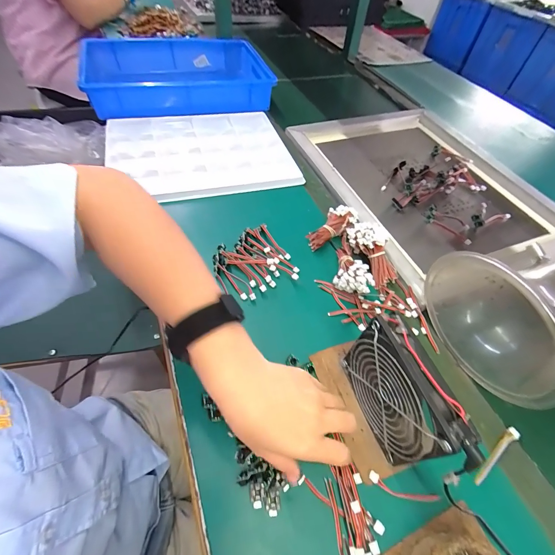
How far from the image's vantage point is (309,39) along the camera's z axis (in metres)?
1.241

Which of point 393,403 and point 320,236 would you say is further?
point 320,236

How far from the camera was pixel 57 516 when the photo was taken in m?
0.220

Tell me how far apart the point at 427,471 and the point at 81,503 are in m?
0.328

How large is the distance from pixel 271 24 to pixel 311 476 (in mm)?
1709

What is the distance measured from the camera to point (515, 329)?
35.5 centimetres

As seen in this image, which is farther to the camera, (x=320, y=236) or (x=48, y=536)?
(x=320, y=236)

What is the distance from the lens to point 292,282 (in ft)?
1.441

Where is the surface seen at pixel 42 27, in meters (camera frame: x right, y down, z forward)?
(-0.792, -0.844, 0.989)

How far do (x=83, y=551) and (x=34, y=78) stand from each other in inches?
59.25

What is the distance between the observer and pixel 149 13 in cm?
94.8

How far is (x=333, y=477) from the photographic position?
0.967ft

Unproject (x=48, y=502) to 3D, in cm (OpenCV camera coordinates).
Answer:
(-16.7, 16.5, 21.4)

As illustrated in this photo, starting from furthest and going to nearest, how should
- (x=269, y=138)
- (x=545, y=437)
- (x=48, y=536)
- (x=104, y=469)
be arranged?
(x=269, y=138), (x=545, y=437), (x=104, y=469), (x=48, y=536)

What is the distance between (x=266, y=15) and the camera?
1.292 metres

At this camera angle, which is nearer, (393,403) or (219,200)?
(393,403)

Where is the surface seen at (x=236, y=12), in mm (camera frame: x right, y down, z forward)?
(-169, -1102, 1220)

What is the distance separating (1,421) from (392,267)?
45.8 centimetres

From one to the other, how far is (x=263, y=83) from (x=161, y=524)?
2.827 ft

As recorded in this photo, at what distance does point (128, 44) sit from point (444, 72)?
3.667ft

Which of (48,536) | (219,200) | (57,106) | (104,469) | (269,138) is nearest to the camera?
(48,536)

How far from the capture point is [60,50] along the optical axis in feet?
3.442

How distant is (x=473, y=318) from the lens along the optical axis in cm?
35.8
